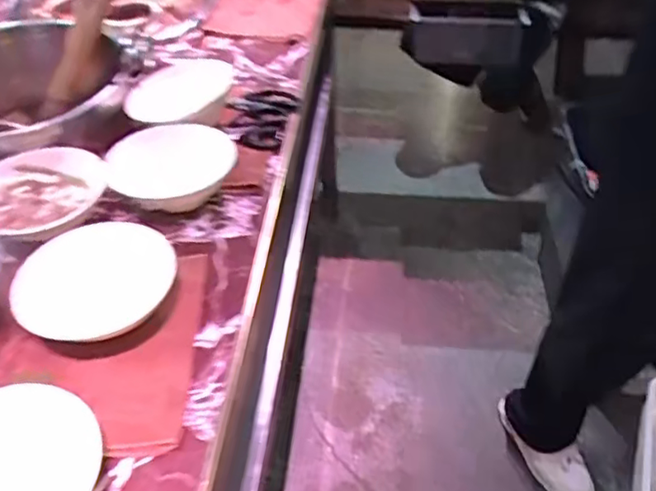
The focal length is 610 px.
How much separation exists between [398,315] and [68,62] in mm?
1067

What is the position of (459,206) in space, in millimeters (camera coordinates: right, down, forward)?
(477, -142, 2211)

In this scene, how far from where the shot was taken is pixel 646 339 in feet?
4.411

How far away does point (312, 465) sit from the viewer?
1418mm

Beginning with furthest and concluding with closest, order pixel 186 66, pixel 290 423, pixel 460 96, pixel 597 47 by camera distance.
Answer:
pixel 460 96 → pixel 597 47 → pixel 290 423 → pixel 186 66

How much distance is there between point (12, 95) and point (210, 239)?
531 mm

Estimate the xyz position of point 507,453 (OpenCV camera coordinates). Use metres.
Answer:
(0.439, 0.508, 1.479)

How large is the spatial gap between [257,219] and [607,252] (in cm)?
75.4

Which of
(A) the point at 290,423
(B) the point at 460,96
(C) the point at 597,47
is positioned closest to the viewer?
(A) the point at 290,423

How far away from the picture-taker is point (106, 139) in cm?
96.0

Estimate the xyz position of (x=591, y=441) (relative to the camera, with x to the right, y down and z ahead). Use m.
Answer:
(0.613, 0.456, 1.404)

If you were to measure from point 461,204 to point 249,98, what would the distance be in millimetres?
1286

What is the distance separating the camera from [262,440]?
0.907 m

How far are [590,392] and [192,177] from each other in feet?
3.262

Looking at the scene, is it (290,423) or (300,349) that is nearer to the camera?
(290,423)

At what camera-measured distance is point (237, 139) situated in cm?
101.0

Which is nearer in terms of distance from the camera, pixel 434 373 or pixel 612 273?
pixel 612 273

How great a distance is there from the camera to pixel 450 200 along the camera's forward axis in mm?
2209

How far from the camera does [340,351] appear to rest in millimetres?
1653

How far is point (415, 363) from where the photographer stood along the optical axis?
164.5cm

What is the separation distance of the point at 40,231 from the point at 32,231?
1.0cm

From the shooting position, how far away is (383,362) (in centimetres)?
164.0

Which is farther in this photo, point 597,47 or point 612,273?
point 597,47
